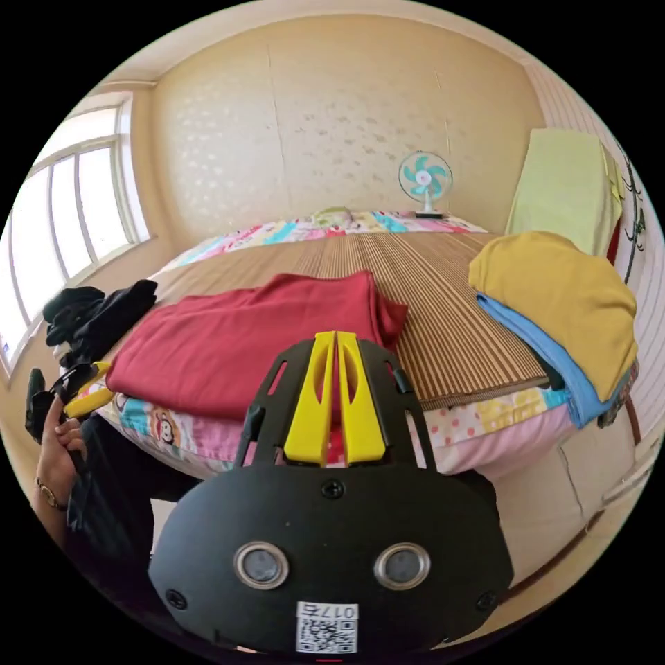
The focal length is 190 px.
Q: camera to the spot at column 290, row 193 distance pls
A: 144.3 cm
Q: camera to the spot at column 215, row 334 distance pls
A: 32.9 cm
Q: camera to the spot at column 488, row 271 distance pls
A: 31.4 cm
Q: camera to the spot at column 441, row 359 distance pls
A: 27.5 cm
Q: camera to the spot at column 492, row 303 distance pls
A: 32.6 cm
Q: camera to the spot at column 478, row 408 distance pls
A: 20.9 cm
